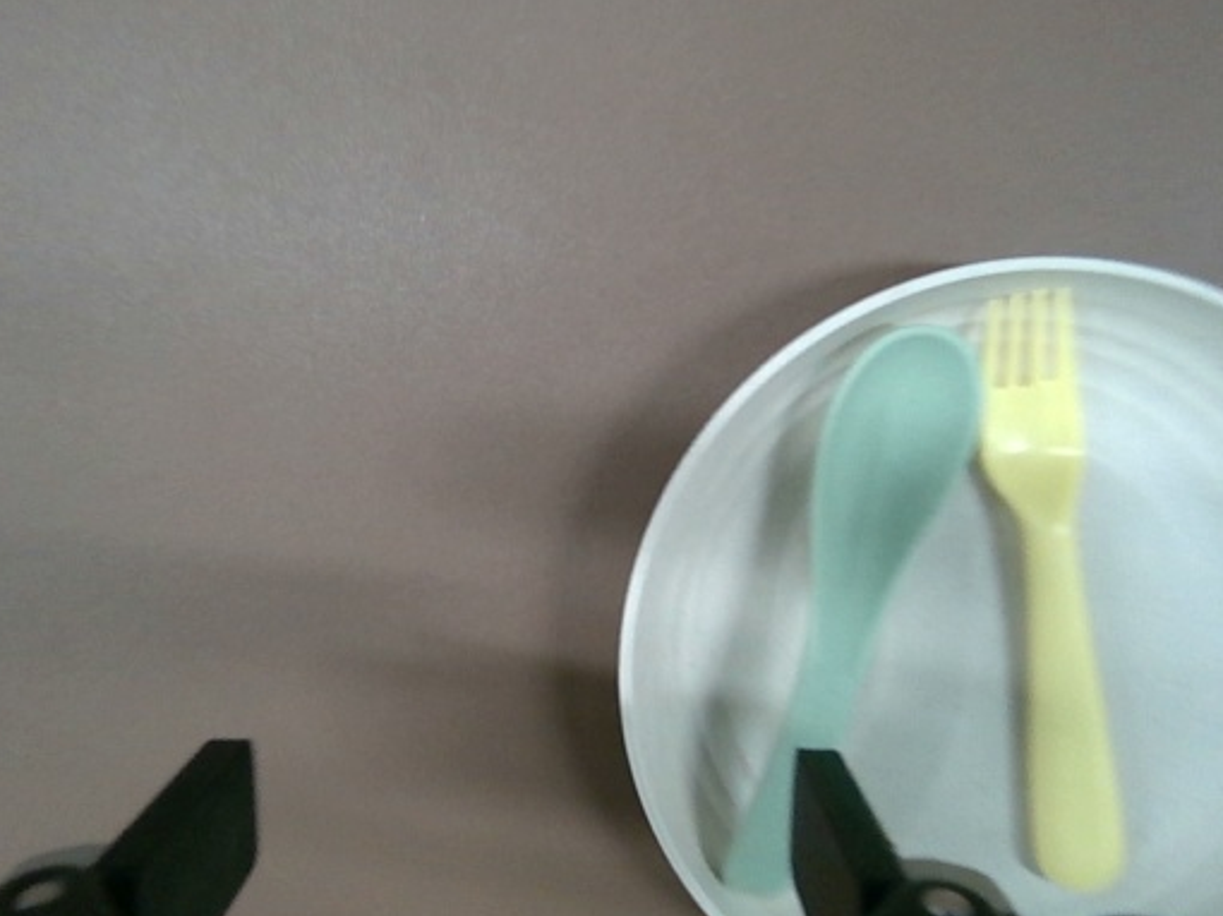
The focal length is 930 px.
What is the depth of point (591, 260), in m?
0.239
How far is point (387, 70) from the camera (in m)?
0.233
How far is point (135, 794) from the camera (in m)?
0.252
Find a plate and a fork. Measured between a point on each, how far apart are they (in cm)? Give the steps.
Plate: at (1212, 406), depth ~ 23.8 cm
Fork: at (1032, 423), depth ~ 23.5 cm
Difference in the image plane ~ 4.8 cm
Depth difference = 23.8 - 23.5 = 0.3 cm
Straight-line distance = sqrt(difference in the image plane**2 + depth difference**2) = sqrt(4.8**2 + 0.3**2) = 4.8 cm
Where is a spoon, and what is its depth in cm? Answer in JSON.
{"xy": [902, 418], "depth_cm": 22.9}
